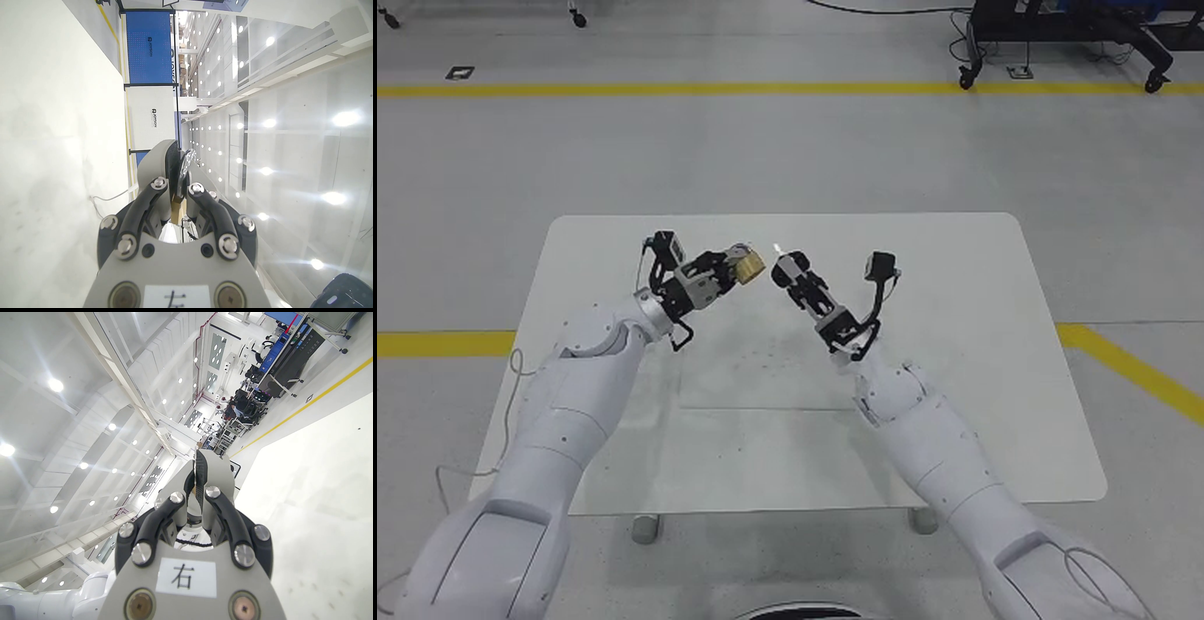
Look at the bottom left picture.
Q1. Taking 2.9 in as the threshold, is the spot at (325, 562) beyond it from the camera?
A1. Yes.

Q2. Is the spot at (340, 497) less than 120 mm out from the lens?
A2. No.

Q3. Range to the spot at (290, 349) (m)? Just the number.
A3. 1.998

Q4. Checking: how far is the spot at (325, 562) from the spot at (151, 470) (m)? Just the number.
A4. 6.656

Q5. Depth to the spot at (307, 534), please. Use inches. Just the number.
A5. 8.2

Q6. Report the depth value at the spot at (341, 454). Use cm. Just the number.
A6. 22.6

